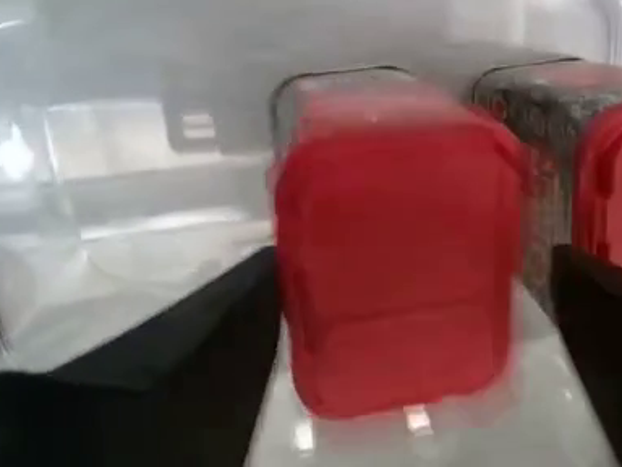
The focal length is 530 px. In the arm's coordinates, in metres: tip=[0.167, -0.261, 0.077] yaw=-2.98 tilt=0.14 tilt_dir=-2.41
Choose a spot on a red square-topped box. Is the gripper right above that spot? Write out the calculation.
Red square-topped box: at (397, 265)
Spot straight below the gripper: (426, 265)
Gap right in the picture: about -0.008 m
Gap up in the picture: about 0.006 m
Picture right, in the arm's axes = (cos(yaw), sin(yaw)) = (cos(-2.98), sin(-2.98)) = (-0.987, -0.161)
Picture up, in the arm's axes = (-sin(yaw), cos(yaw)) = (0.161, -0.987)
Move = gap right * picture right + gap up * picture up = -0.008 * (-0.987, -0.161) + 0.006 * (0.161, -0.987) = (0.009, -0.005) m
Target = tip + move = (0.167, -0.261) + (0.009, -0.005) = (0.176, -0.266) m
Length of the move = sqrt(0.009^2 + (-0.005)^2) = 0.010 m
Lined up (within 0.02 m)? 0.010 < 0.02, so yes
